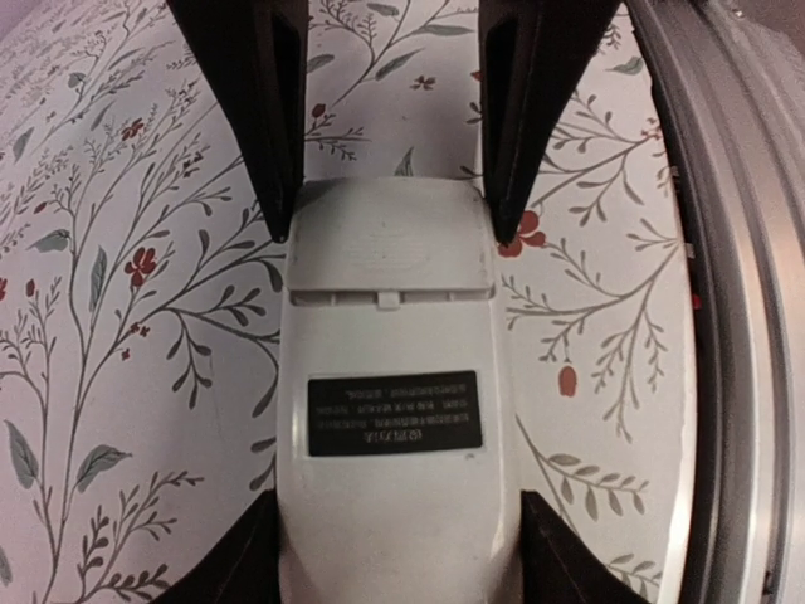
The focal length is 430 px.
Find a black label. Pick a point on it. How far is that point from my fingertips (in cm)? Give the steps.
Where the fingertips would meet: at (400, 513), depth ≈ 9.4 cm
Black label: at (398, 414), depth ≈ 8.7 cm
Forward = object depth - fingertip depth = 8.7 - 9.4 = -0.7 cm
Right of the fingertips ≈ -0.1 cm
Down from the fingertips ≈ -2.7 cm
Straight-line distance = √(forward² + right² + down²) = √((-0.7)² + (-0.1)² + (-2.7)²) = 2.8 cm
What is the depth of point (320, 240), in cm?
10.1
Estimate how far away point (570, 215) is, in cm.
13.2
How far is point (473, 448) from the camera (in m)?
0.08
